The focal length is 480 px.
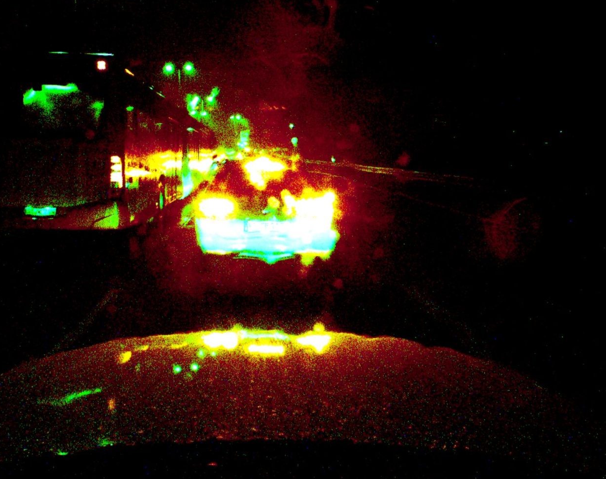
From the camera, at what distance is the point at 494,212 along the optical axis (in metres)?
11.5

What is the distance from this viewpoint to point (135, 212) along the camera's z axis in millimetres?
7394

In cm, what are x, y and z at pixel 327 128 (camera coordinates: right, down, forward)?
(326, -1405, 6136)

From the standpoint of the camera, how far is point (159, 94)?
366 inches

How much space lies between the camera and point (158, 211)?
32.5 feet

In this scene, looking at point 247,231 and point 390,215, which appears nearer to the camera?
point 247,231

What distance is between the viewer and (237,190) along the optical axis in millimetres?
5621

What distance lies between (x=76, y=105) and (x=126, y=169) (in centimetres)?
119

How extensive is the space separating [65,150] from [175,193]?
530 cm

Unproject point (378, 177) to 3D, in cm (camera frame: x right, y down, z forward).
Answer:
(386, -308, 2471)

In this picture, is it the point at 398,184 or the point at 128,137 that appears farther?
the point at 398,184

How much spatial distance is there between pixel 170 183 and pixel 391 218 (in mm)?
5173

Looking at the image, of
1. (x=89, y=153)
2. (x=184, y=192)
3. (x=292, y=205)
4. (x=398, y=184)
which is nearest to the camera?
(x=292, y=205)

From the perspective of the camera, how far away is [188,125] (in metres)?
14.5

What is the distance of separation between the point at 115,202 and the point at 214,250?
2435 millimetres

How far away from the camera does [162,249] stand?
7551mm

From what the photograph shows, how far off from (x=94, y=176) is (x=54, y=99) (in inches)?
49.2

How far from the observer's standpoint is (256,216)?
5596 millimetres

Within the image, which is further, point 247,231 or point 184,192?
point 184,192

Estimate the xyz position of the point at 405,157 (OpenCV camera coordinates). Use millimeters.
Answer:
(6381, -5013, 30247)

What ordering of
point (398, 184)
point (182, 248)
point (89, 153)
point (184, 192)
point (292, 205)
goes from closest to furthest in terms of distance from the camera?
1. point (292, 205)
2. point (89, 153)
3. point (182, 248)
4. point (184, 192)
5. point (398, 184)

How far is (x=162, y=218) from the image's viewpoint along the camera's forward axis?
10000mm

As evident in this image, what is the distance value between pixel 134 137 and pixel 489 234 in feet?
21.1
